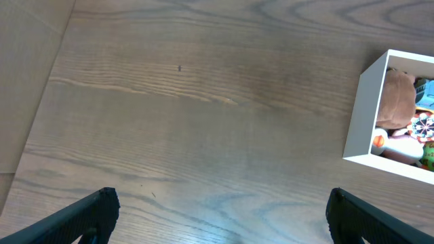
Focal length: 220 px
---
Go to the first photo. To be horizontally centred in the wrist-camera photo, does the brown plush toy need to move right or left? left
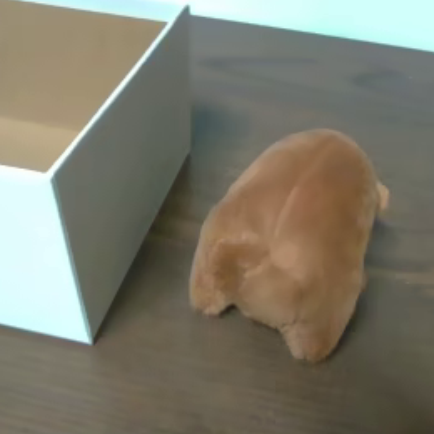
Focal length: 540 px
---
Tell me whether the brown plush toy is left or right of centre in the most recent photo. right
